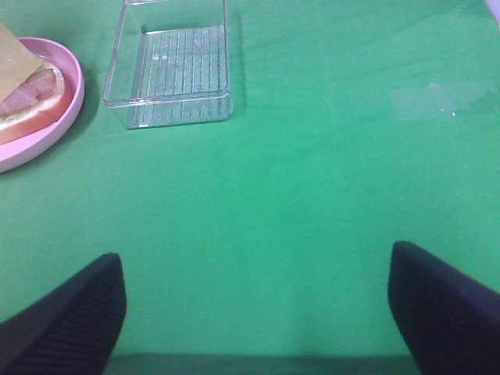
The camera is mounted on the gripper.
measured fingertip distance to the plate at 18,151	36.7 centimeters
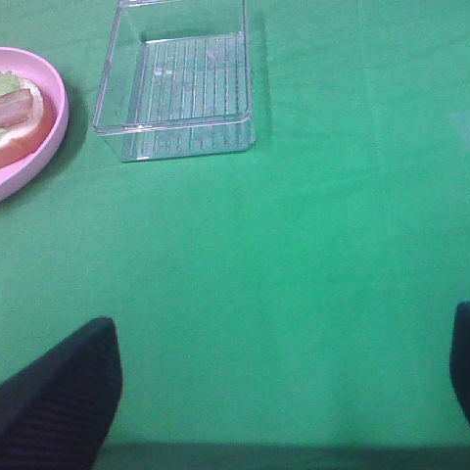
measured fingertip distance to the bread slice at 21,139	40.4 centimeters
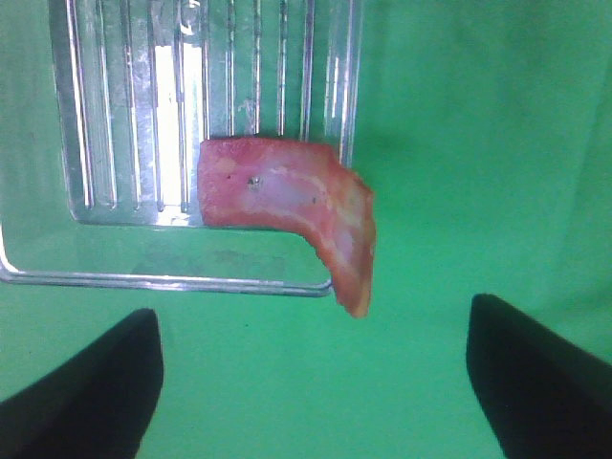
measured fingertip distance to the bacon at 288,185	10.3 centimeters
